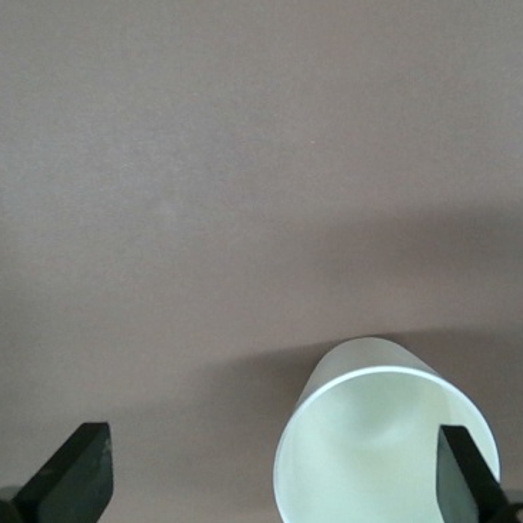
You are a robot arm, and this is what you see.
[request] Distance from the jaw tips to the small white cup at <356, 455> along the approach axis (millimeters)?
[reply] 86mm
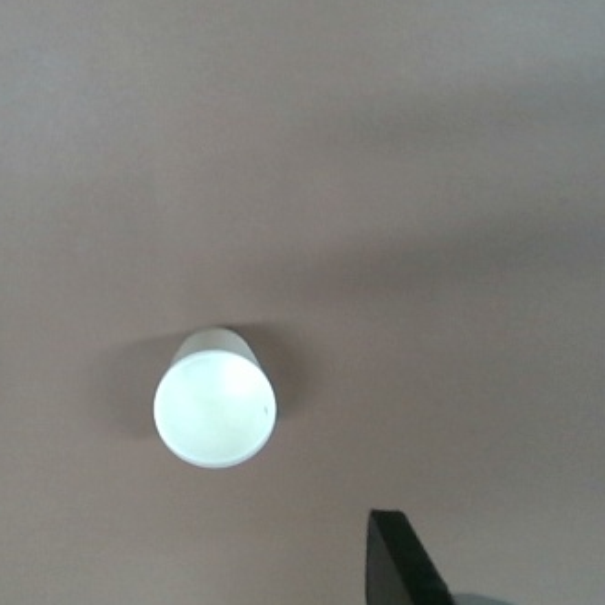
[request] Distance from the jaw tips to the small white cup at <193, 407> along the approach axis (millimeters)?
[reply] 269mm
